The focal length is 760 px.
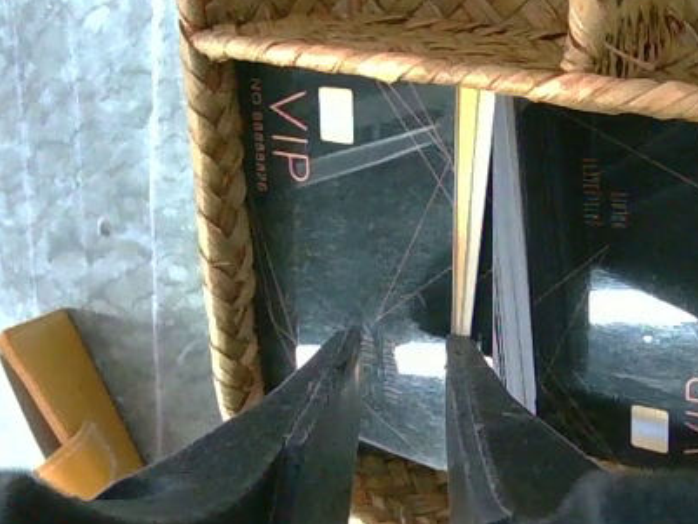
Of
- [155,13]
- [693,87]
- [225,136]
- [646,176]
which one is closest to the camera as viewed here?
[693,87]

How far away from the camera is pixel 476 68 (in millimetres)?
115

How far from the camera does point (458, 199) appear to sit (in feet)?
0.495

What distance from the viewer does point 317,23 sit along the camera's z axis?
6.74 inches

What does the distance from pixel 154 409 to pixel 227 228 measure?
0.172m

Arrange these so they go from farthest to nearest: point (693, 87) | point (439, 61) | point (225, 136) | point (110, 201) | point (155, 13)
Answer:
1. point (110, 201)
2. point (155, 13)
3. point (225, 136)
4. point (439, 61)
5. point (693, 87)

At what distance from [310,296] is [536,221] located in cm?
5.4

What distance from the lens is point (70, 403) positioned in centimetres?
29.4

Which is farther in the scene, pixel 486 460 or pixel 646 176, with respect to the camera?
pixel 646 176

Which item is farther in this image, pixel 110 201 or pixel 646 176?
pixel 110 201

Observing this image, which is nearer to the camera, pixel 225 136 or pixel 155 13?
pixel 225 136

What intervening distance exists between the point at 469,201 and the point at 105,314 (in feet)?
0.688

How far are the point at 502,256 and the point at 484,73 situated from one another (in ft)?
0.161

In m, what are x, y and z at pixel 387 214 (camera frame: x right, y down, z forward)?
(0.008, -0.010, 0.159)

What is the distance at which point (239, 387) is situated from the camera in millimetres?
182

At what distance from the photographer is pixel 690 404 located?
15.2cm

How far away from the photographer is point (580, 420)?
0.539 feet

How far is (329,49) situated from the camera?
131 mm

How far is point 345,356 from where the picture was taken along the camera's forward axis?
0.128m

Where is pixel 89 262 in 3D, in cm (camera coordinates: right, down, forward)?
(-10.1, 0.0, 31.1)

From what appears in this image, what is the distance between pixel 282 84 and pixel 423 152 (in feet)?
0.110

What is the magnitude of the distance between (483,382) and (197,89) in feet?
0.277

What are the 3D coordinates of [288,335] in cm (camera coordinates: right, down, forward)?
(-1.4, 1.7, 17.9)
